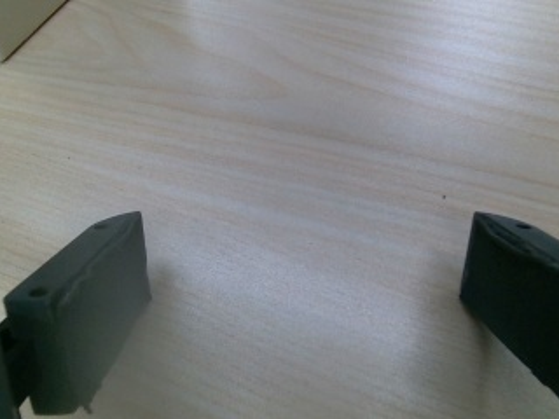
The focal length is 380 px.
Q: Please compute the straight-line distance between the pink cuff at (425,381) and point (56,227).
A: I don't see a pink cuff.
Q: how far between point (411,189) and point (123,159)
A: 9.4 centimetres
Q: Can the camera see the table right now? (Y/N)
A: Y
